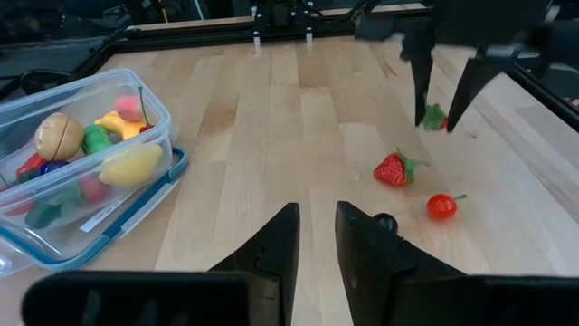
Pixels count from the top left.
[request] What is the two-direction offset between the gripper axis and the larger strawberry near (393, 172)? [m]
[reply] right by 0.089 / down by 0.050
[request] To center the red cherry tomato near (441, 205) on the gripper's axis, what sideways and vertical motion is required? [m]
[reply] right by 0.121 / down by 0.065
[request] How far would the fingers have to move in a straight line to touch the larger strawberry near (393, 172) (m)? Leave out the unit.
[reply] 0.202
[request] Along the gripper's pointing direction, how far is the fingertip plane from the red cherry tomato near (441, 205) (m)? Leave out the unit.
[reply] 0.135
